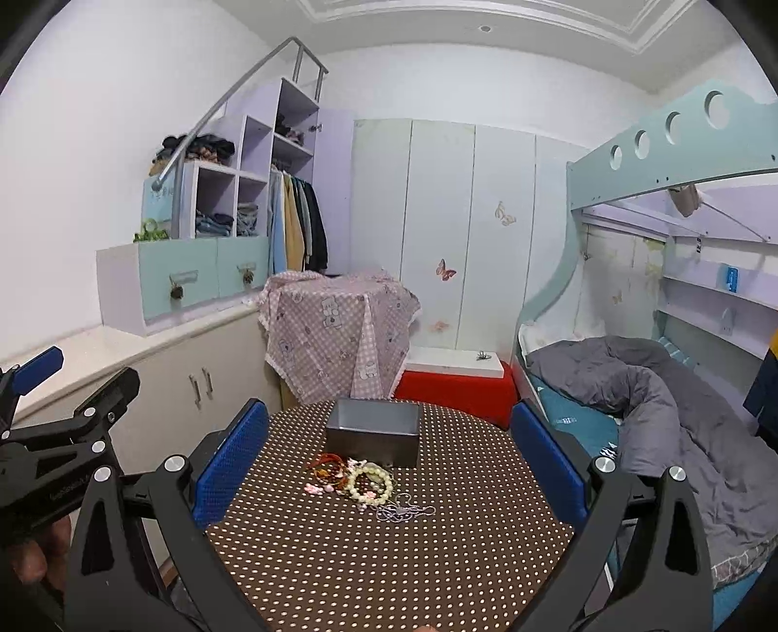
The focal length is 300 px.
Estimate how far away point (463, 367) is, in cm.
157.9
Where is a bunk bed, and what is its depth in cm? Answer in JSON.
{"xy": [595, 184], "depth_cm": 112.5}
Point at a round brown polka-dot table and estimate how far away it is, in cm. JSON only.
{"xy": [389, 550], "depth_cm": 27.0}
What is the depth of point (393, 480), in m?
0.392
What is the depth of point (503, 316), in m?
1.761
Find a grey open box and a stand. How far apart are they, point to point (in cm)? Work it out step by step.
Grey open box: pixel (373, 430), depth ≈ 41.3 cm
Stand: pixel (341, 331), depth ≈ 118.5 cm
Offset in the image plane ≈ 19.6 cm
Depth offset = 118.5 − 41.3 = 77.2 cm
Total distance = √(offset in the image plane² + depth offset²) = √(19.6² + 77.2²) = 79.6 cm
